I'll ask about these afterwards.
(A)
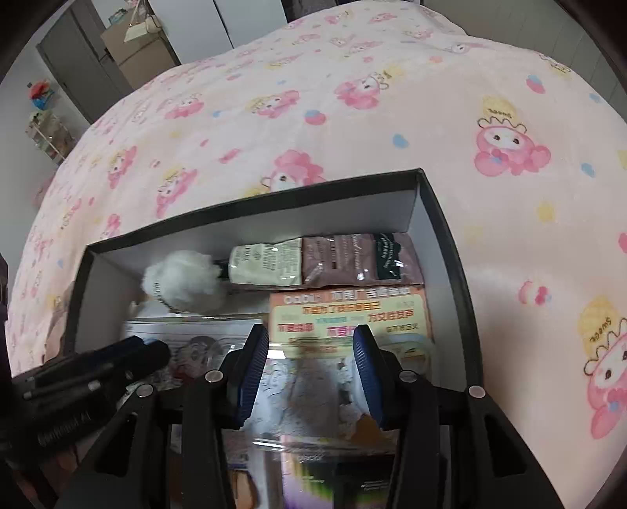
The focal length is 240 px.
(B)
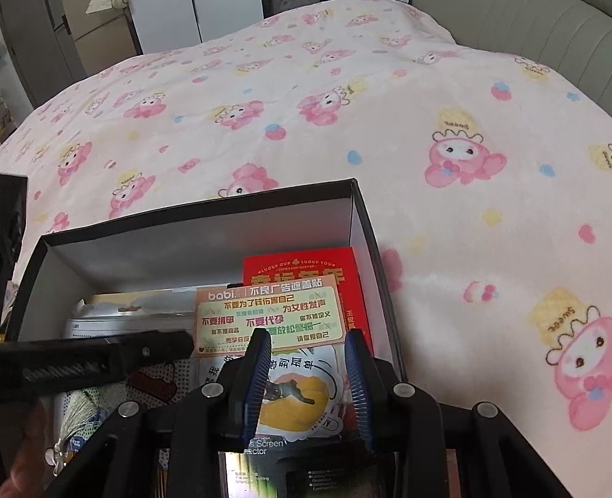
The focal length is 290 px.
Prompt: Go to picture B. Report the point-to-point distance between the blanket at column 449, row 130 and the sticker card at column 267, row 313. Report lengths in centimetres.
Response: 24.6 centimetres

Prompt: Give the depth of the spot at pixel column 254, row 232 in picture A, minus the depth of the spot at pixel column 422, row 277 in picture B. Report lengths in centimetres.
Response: -5.6 centimetres

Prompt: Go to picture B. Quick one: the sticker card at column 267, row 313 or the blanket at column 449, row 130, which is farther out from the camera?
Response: The blanket

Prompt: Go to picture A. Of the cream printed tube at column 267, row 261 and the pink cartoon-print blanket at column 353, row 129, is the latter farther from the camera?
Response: Yes

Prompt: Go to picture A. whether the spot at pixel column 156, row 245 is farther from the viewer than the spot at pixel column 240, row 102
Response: No

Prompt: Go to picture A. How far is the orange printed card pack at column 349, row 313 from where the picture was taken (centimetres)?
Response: 15.2 centimetres

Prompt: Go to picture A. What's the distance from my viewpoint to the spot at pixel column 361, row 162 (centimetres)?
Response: 21.8 centimetres

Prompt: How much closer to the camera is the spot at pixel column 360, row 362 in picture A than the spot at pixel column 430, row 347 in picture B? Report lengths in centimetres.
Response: 7.7 centimetres

